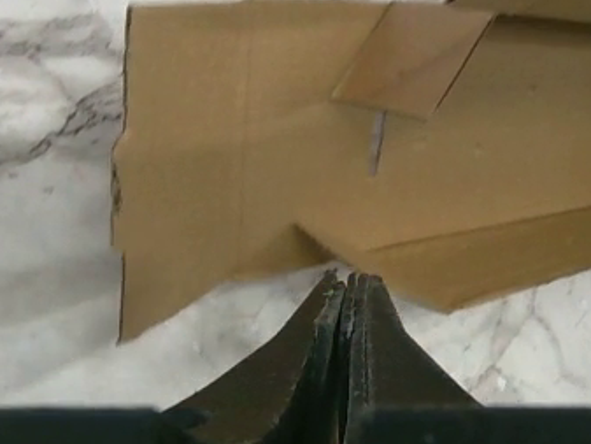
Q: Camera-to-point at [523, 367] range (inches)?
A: 12.8
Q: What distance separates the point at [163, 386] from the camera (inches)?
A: 9.1
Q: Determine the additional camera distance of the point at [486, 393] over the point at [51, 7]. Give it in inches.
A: 2.8
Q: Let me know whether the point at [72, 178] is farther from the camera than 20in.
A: No
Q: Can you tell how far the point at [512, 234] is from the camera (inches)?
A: 11.0
